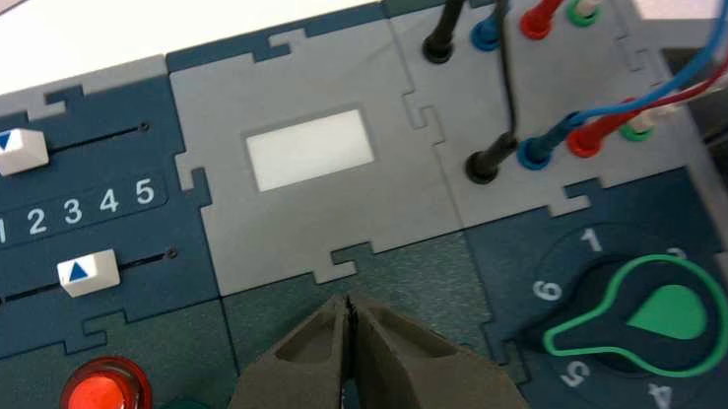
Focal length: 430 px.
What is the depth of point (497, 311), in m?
0.164
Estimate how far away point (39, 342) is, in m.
0.162
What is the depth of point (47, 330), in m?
0.162
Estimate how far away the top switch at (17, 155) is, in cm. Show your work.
Real span ~ 1.6 cm
Edge pixels: (11, 129), (21, 170)
Apparent span = sqrt((21 - 11)**2 + (170 - 129)**2) = 42 px
Depth = focal length * real span / apparent span = 430 * 1.6 / 42 = 16.4 cm
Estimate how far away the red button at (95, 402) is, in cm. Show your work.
Real span ~ 3.1 cm
Edge pixels: (61, 402), (151, 402)
Apparent span = 151 - 61 = 90 px
Depth = focal length * real span / apparent span = 430 * 3.1 / 90 = 14.8 cm
